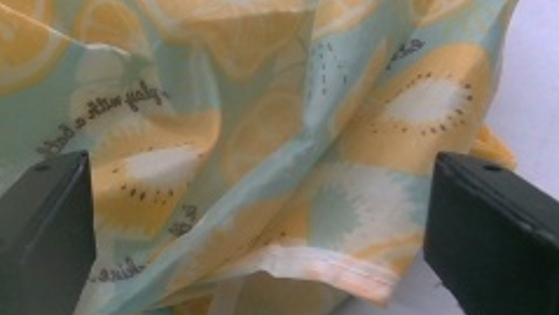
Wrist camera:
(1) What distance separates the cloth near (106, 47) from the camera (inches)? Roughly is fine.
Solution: Maybe 5 in.
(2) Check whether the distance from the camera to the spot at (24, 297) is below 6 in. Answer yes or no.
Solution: Yes
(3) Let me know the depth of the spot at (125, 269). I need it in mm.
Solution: Maybe 108 mm.
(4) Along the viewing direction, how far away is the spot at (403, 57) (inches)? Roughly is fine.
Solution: I'd say 6 in.
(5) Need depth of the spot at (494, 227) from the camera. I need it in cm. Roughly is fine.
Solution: 8 cm, roughly.
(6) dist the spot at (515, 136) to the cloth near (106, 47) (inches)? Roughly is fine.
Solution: Somewhere around 6 in.
